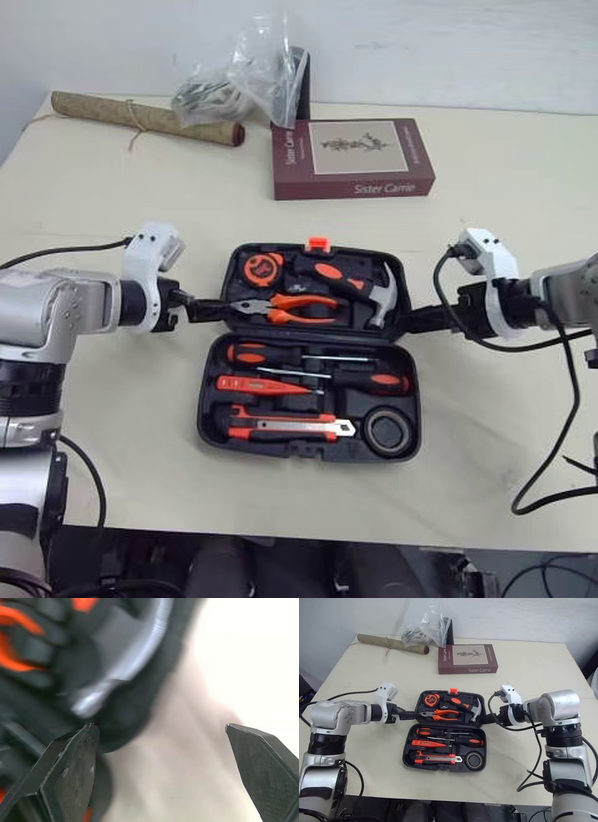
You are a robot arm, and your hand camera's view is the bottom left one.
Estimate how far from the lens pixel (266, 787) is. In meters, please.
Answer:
0.067
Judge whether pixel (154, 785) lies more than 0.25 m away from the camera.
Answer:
no
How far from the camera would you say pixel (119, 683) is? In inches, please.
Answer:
4.1
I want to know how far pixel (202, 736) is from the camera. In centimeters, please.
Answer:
10.9
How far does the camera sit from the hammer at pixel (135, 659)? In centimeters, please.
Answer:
10.0
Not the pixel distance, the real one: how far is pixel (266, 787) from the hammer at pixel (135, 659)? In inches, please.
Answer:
3.3
